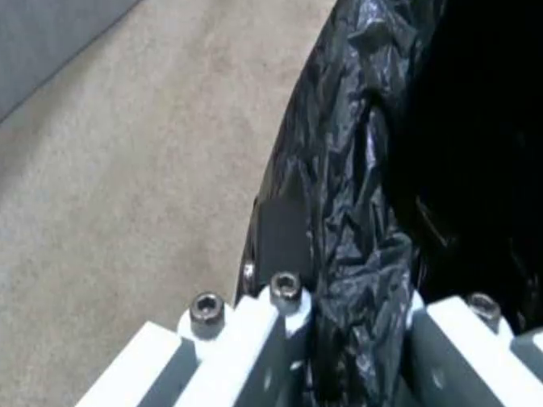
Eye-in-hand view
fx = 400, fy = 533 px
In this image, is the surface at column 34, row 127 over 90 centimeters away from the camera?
no
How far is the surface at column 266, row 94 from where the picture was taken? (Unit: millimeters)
640 millimeters
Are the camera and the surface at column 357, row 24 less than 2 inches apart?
no
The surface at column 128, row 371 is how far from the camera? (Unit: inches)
3.0 inches
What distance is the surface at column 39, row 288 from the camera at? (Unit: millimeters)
480 millimeters
